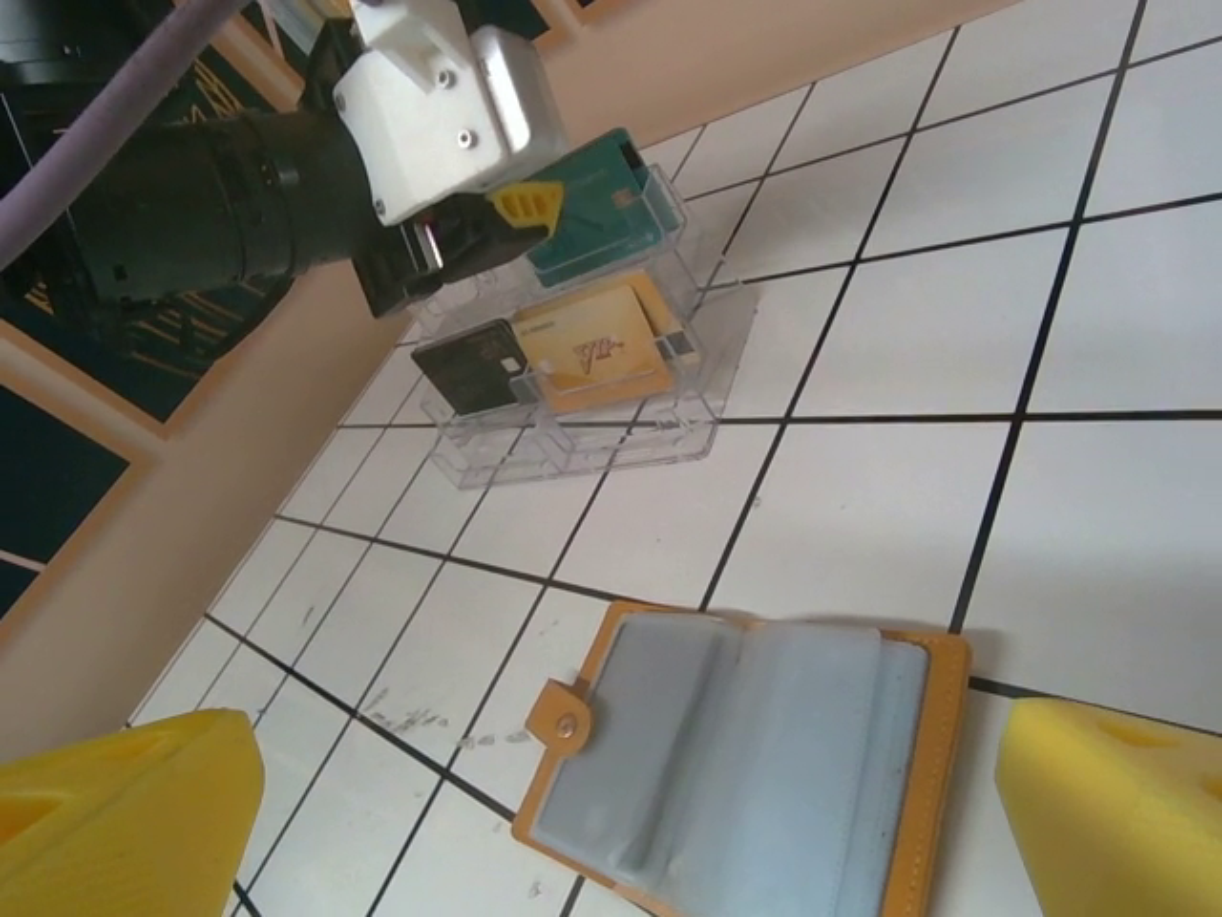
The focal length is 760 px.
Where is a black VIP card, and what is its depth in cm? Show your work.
Location: (468, 367)
Edge pixels: (460, 334), (488, 410)
Size in pixels = sqrt((488 - 460)**2 + (410 - 334)**2) = 81 px
Actual size ~ 5.0 cm
Depth = focal length * actual size / size in pixels = 760 * 5.0 / 81 = 46.9 cm
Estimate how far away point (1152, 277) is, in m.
0.268
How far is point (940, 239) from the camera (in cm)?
34.9
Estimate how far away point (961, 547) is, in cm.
25.3
